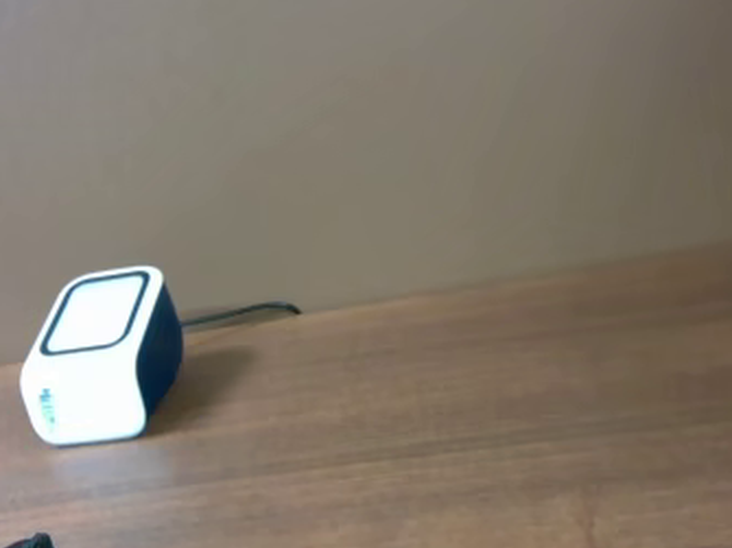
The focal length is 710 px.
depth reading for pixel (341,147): 59.0 cm
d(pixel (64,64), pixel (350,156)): 23.5 cm
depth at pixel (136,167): 60.8 cm
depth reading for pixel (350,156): 59.3 cm
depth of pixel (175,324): 57.4 cm
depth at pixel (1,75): 58.4 cm
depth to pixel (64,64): 57.8 cm
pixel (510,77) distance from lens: 55.9 cm
